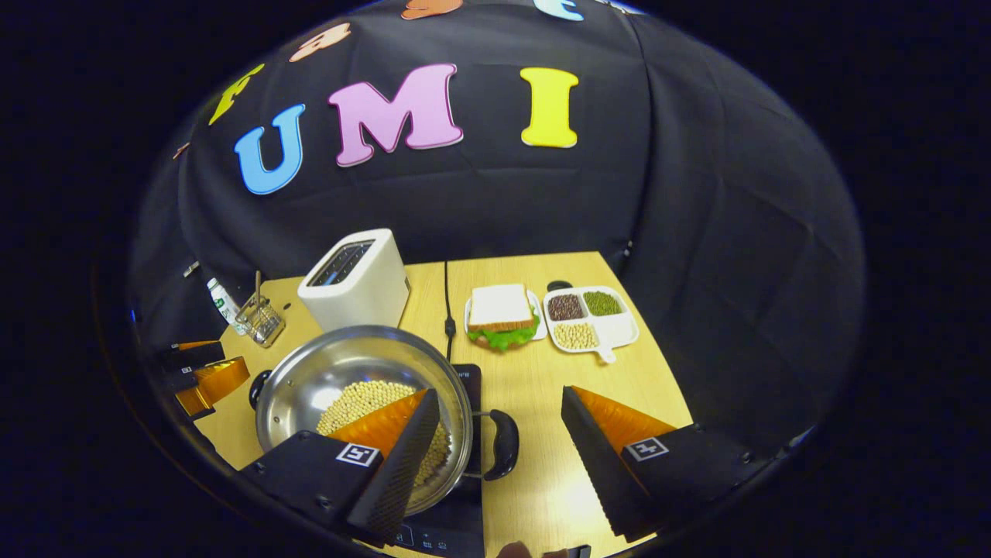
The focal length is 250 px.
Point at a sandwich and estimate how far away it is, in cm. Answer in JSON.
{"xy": [504, 318], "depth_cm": 37.7}
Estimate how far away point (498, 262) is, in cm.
61.5
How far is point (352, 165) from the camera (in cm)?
55.0
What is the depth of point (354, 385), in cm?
26.3
